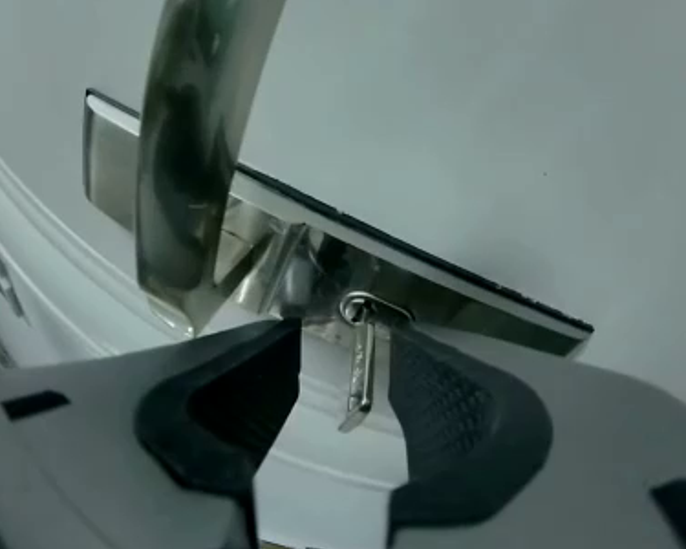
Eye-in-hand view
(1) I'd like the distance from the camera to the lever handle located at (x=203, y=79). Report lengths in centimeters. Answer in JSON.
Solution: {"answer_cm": 3.9}
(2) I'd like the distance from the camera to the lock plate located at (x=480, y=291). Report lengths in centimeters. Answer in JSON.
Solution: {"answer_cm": 12.4}
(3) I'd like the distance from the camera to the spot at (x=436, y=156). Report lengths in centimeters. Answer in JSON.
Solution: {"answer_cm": 9.6}
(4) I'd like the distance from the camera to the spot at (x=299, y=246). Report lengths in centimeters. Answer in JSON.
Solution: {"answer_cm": 12.0}
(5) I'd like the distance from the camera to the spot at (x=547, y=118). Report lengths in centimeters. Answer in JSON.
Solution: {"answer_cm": 7.8}
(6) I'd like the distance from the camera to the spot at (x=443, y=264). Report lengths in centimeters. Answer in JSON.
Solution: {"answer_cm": 12.3}
